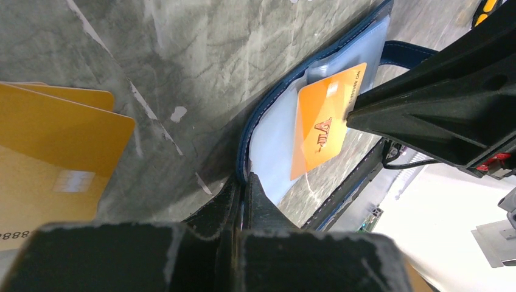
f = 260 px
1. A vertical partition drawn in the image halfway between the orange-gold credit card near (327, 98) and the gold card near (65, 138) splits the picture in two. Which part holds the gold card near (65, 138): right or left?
left
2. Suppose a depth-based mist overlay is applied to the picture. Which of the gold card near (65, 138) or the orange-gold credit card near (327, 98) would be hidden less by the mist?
the gold card
